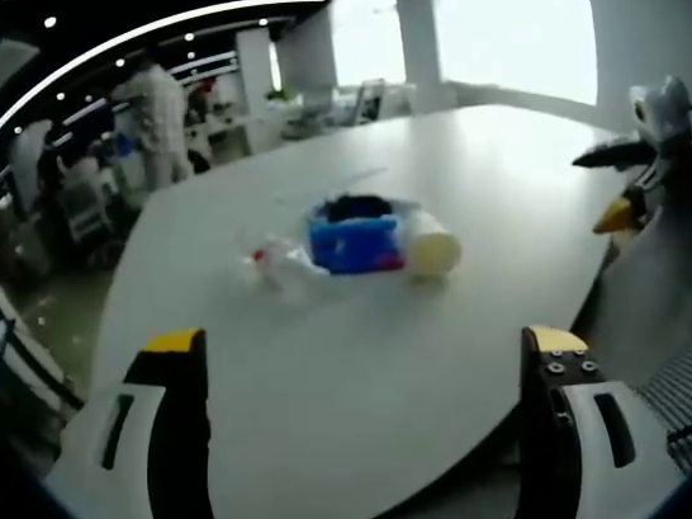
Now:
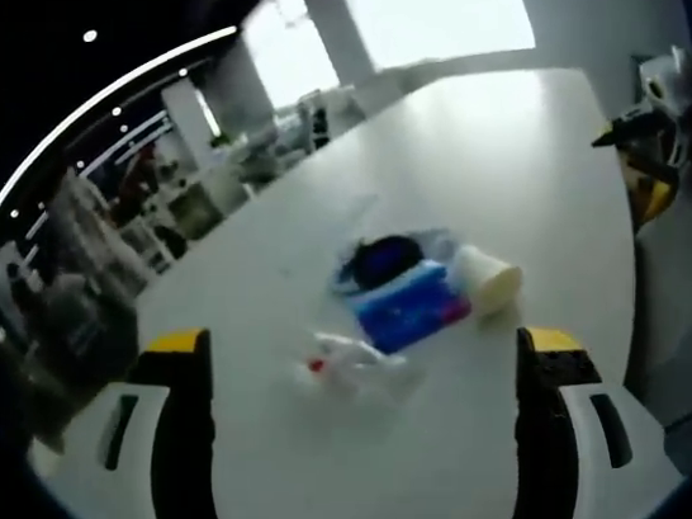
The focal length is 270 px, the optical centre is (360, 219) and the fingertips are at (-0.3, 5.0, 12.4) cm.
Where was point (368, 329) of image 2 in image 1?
[314, 249]
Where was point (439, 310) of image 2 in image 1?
[377, 254]
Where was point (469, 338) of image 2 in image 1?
[393, 286]
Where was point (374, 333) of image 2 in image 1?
[317, 253]
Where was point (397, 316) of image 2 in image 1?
[340, 247]
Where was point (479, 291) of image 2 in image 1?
[414, 247]
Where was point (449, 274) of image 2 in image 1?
[398, 229]
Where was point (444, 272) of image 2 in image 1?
[394, 225]
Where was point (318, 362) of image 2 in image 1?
[259, 253]
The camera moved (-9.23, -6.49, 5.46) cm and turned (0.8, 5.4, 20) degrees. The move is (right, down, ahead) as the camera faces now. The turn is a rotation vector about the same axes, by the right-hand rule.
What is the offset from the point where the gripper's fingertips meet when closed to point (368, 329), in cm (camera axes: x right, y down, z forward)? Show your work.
In image 1: (314, 249)
Lens distortion: small
Corrected for the turn = (314, 249) rotated by (-0.8, -5.4, -20) degrees = (302, 272)
Disparity in x = 302 − 368 = -66 px
Pixels from centre = 302 − 360 = -58 px
Depth = (focal length × move right − pixels from centre × move ahead) / disparity = (270 × (-9.23) − (-58) × 5.46) / (-66) = (-2492.1 − (-316.68)) / (-66) = -2175.42 / (-66) = 33.0 cm
Right of the camera ≈ 1.0 cm
Down from the camera ≈ 14.2 cm
From the fingertips = (right, down, depth) − fingertips = (1.0, 14.2, 33.0) − (-0.3, 5.0, 12.4) = (1.3, 9.2, 20.6) cm
Is that point where the fingertips would close? no
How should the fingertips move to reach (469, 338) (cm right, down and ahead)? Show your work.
In image 1: (393, 286)
Lens distortion: too large to triangulate
Estimated depth ≈ 28.1 cm
Right of the camera ≈ 13.0 cm
Down from the camera ≈ 14.1 cm
From the fingertips = (right, down, depth) − fingertips = (13.0, 14.1, 28.1) − (-0.3, 5.0, 12.4) = (13.3, 9.1, 15.7) cm
Is that point where the fingertips would close? no
